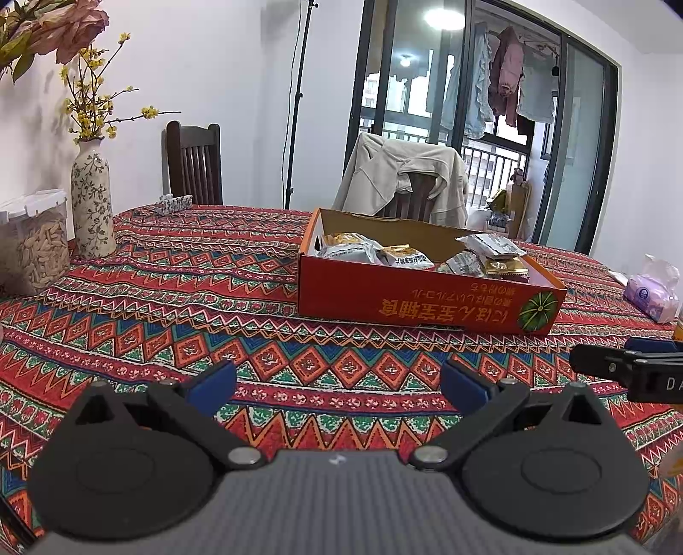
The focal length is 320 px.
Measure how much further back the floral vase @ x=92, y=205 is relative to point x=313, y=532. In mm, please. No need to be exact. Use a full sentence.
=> The floral vase @ x=92, y=205 is more remote from the camera than point x=313, y=532 by 331 mm.
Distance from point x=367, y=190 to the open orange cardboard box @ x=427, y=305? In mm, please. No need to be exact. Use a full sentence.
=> The distance of the open orange cardboard box @ x=427, y=305 from point x=367, y=190 is about 1024 mm.
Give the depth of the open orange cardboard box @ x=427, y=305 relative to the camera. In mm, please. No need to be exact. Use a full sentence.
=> From where the picture was taken, the open orange cardboard box @ x=427, y=305 is about 331 mm away.
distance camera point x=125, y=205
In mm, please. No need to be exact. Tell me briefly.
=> Along the camera's viewing axis, point x=125, y=205 is 638 mm out.
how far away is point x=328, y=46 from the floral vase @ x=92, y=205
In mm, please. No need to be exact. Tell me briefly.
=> Straight-line distance, the floral vase @ x=92, y=205 to point x=328, y=46: 1809 mm.
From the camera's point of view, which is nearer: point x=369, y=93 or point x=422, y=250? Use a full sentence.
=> Point x=369, y=93 and point x=422, y=250 differ in depth, and the closer of them is point x=422, y=250.
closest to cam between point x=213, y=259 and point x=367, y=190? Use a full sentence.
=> Of point x=213, y=259 and point x=367, y=190, the lower depth value goes to point x=213, y=259.
